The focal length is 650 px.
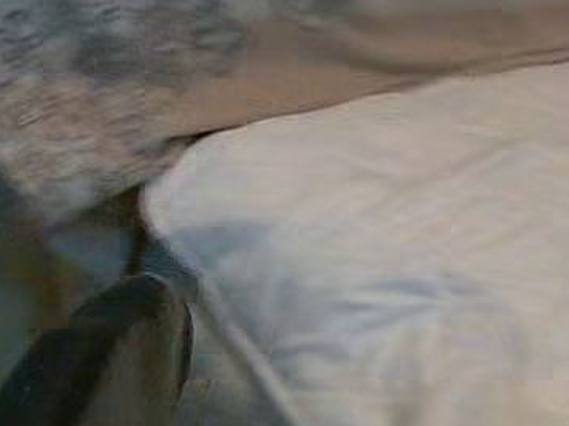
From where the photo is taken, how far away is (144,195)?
0.533 m

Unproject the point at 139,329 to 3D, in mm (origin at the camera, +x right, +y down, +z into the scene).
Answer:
(-18, 15, 82)

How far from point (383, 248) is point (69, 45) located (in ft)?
0.969

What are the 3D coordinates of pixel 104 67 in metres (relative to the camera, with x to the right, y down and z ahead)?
(-0.147, -0.118, 0.555)

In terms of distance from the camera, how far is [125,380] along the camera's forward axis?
0.076 metres

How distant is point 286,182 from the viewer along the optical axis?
524mm

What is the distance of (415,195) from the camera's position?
20.05 inches

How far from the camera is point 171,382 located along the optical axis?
3.83 inches

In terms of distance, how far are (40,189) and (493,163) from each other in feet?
1.199

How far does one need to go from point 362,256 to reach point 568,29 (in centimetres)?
60.2

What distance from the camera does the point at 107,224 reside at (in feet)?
1.791

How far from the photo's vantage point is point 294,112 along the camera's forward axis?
63.1 cm

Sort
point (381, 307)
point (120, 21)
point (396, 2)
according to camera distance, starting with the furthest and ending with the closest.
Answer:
point (396, 2)
point (120, 21)
point (381, 307)

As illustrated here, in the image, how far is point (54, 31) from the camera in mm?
524

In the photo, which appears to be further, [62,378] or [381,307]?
[381,307]

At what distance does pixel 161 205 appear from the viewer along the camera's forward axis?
0.524 metres

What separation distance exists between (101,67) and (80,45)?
0.93 inches

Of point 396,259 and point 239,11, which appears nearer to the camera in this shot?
point 396,259

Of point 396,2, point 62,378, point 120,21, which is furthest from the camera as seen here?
point 396,2

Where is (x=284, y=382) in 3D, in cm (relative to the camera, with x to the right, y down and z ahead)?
(0.0, 11.0, 41.6)

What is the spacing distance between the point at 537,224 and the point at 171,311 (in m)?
0.438

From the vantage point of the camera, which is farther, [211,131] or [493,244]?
[211,131]

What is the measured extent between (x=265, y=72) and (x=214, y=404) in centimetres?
31.4
